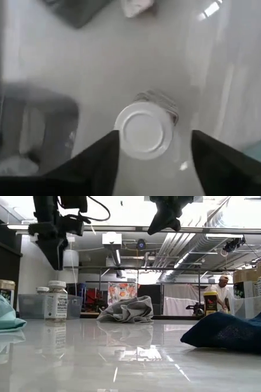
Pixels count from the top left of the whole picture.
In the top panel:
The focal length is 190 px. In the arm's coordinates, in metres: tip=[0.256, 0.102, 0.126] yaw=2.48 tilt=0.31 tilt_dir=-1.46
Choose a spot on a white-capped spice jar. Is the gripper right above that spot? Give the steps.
White-capped spice jar: pixel (140, 130)
Spot straight below the gripper: (163, 129)
Error right in the image ≈ -0.017 m
Error up in the image ≈ -0.002 m
Image right, in the arm's axes = (cos(yaw), sin(yaw)) = (cos(2.48), sin(2.48)) = (-0.789, 0.614)
Image up, in the arm's axes = (-sin(yaw), cos(yaw)) = (-0.614, -0.789)
Move = error right × image right + error up × image up = -0.017 × (-0.789, 0.614) + (-0.002) × (-0.614, -0.789) = (0.015, -0.009) m
Target = tip + move = (0.256, 0.102) + (0.015, -0.009) = (0.271, 0.093) m
Length of the move = √(0.015² + (-0.009)²) = 0.017 m
Lined up (within 0.02 m)? 0.017 < 0.02, so yes
